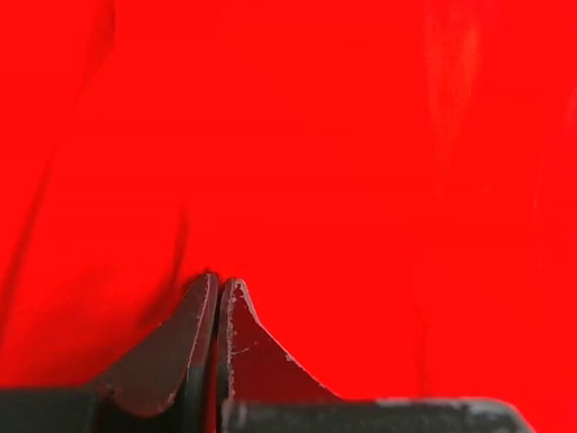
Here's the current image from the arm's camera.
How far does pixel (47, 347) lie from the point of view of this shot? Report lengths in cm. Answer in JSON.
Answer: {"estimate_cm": 13.2}
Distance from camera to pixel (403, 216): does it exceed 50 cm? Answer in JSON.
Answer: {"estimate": false}
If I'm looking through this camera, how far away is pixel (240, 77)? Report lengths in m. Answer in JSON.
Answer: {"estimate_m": 0.167}
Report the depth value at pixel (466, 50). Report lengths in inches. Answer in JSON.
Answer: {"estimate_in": 8.8}
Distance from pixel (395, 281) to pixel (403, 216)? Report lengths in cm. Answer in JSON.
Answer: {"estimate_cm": 2.4}
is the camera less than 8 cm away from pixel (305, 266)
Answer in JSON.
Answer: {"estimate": false}
